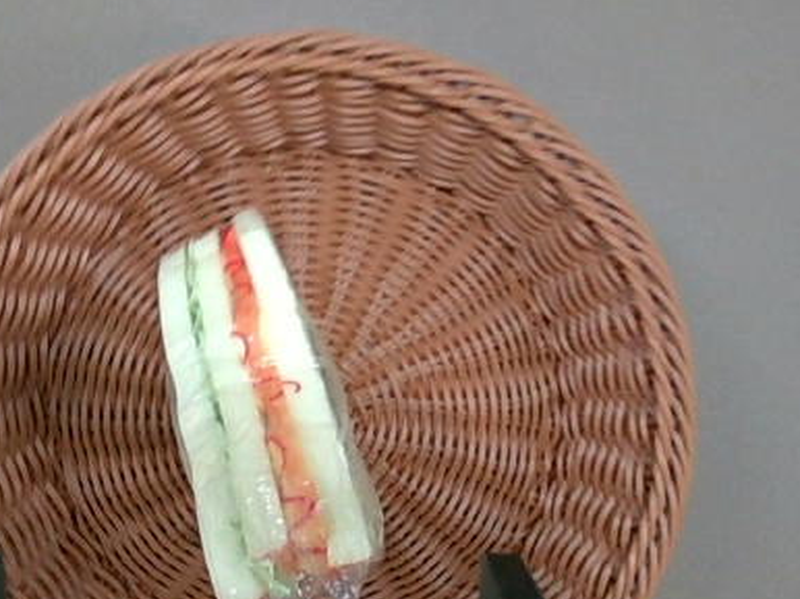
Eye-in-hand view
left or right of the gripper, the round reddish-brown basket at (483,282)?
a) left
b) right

b) right

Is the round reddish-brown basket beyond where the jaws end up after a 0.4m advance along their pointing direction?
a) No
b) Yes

a) No

